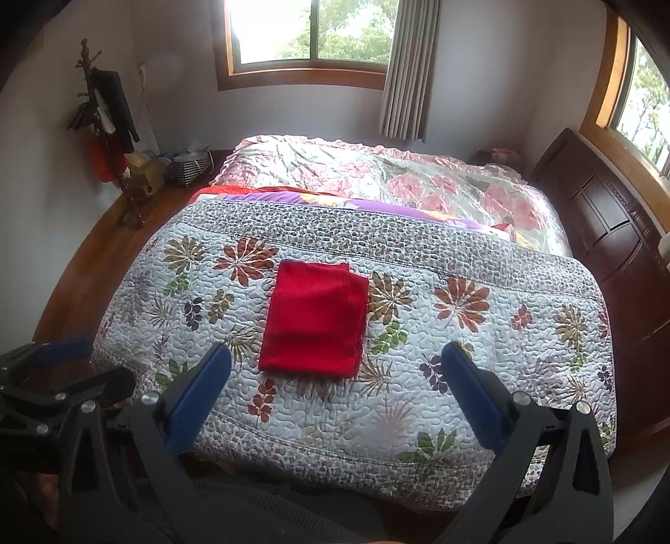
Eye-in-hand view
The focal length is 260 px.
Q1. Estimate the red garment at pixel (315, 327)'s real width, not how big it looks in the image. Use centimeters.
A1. 22 centimeters

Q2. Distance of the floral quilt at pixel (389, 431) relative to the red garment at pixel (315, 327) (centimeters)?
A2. 27 centimeters

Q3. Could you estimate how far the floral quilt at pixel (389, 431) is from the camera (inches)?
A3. 17 inches

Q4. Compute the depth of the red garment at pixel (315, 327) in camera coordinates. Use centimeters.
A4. 54 centimeters

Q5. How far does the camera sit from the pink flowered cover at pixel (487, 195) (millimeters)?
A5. 1161 millimeters

